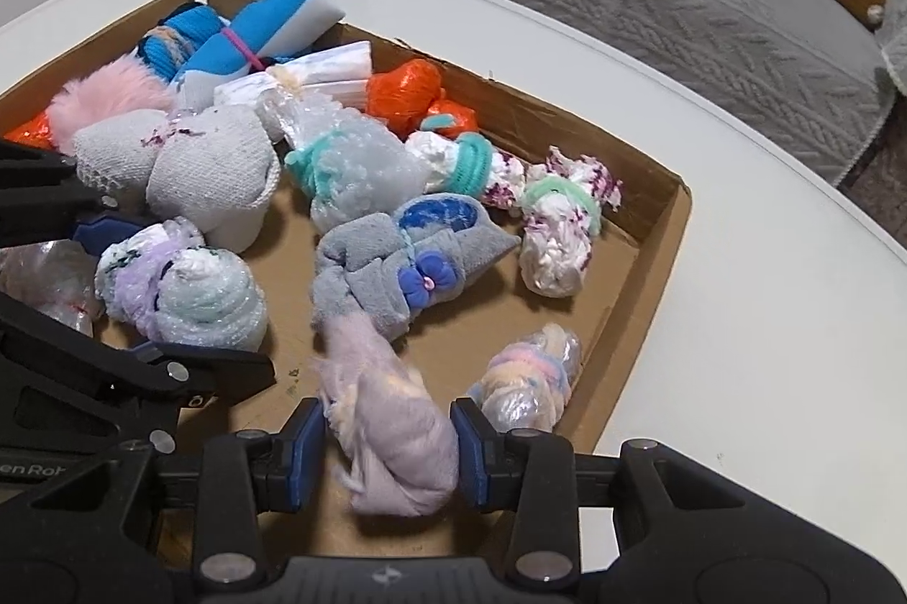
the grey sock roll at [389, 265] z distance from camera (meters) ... 0.16
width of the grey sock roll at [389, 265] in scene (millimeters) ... 34
